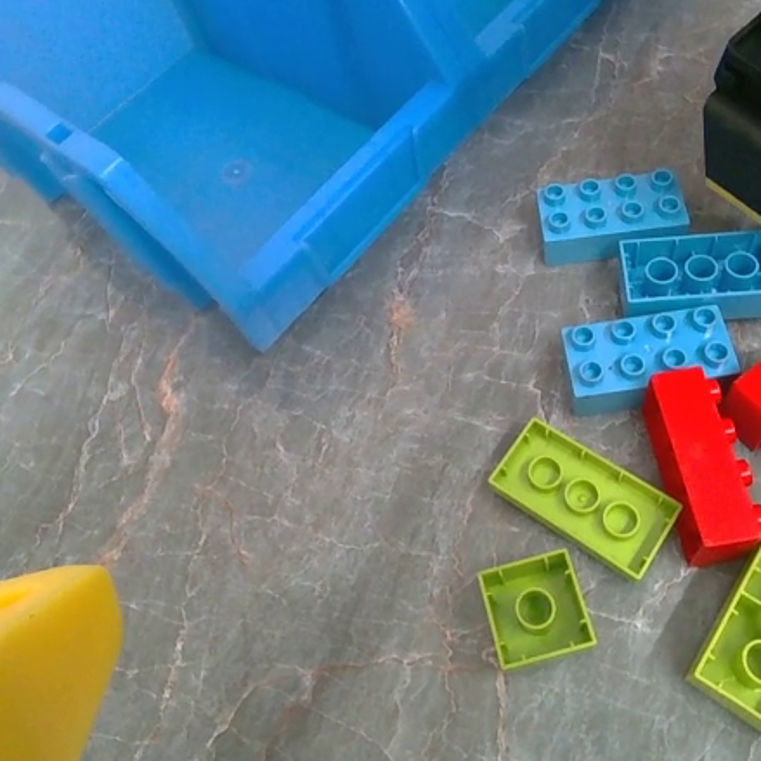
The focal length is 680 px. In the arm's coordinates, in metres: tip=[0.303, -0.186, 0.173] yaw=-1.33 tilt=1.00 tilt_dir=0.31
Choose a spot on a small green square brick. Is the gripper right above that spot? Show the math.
Small green square brick: at (534, 609)
Spot straight below the gripper: (516, 695)
Error right in the picture ≈ 0.008 m
Error up in the picture ≈ 0.026 m
Picture right, in the arm's axes = (cos(yaw), sin(yaw)) = (cos(-1.33), sin(-1.33)) = (0.238, -0.971)
Picture up, in the arm's axes = (-sin(yaw), cos(yaw)) = (0.971, 0.238)
Move = error right × picture right + error up × picture up = 0.008 × (0.238, -0.971) + 0.026 × (0.971, 0.238) = (0.027, -0.002) m
Target = tip + move = (0.303, -0.186) + (0.027, -0.002) = (0.330, -0.188) m
Distance to move = √(0.027² + (-0.002)²) = 0.027 m
Lined up (within 0.02 m)? 0.027 ≥ 0.02, so no
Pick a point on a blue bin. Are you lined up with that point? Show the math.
Blue bin: at (247, 103)
Spot straight below the gripper: (516, 695)
Error right in the picture ≈ -0.141 m
Error up in the picture ≈ 0.316 m
Picture right, in the arm's axes = (cos(yaw), sin(yaw)) = (cos(-1.33), sin(-1.33)) = (0.238, -0.971)
Picture up, in the arm's axes = (-sin(yaw), cos(yaw)) = (0.971, 0.238)
Move = error right × picture right + error up × picture up = -0.141 × (0.238, -0.971) + 0.316 × (0.971, 0.238) = (0.273, 0.212) m
Target = tip + move = (0.303, -0.186) + (0.273, 0.212) = (0.576, 0.026) m
Distance to move = √(0.273² + 0.212²) = 0.346 m
Lined up (within 0.02 m)? 0.346 ≥ 0.02, so no
